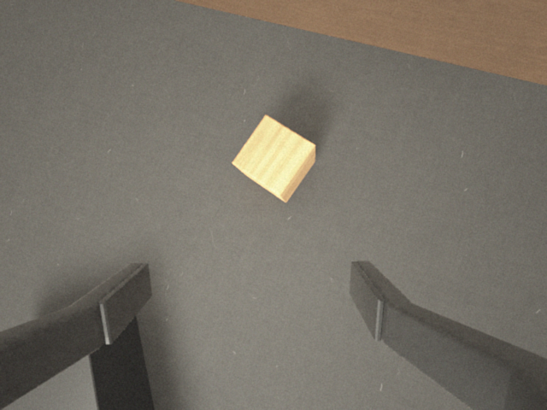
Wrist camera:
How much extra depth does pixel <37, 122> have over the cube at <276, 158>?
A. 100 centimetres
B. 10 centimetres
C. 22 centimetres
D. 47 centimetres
B.
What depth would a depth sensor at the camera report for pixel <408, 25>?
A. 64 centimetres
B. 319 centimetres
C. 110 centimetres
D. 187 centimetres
C.
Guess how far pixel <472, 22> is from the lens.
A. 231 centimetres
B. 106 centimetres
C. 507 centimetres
B.
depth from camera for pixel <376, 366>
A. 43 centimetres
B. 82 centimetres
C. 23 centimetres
C.
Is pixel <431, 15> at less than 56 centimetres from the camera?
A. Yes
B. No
B.
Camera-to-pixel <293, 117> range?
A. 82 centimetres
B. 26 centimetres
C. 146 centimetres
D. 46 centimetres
B.
